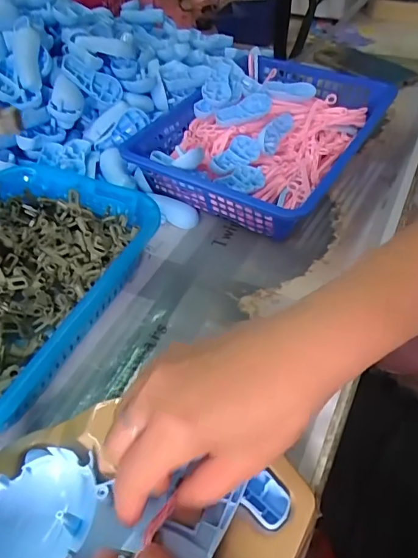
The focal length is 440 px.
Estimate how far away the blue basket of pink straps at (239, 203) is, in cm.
51.4
